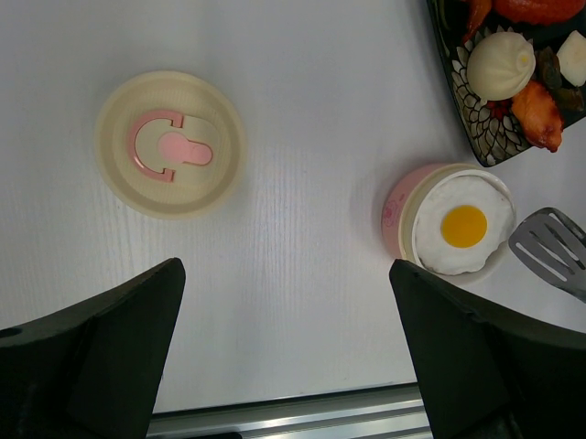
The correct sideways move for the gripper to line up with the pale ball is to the right.
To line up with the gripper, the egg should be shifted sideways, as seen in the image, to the left.
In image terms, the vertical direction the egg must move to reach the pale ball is up.
